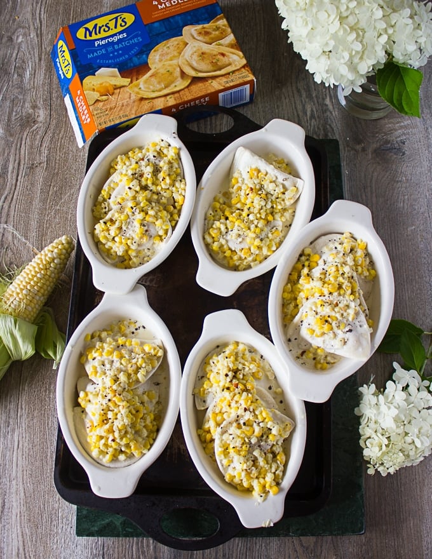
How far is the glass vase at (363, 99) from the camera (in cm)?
96.2
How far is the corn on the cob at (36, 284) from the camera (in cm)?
87.0
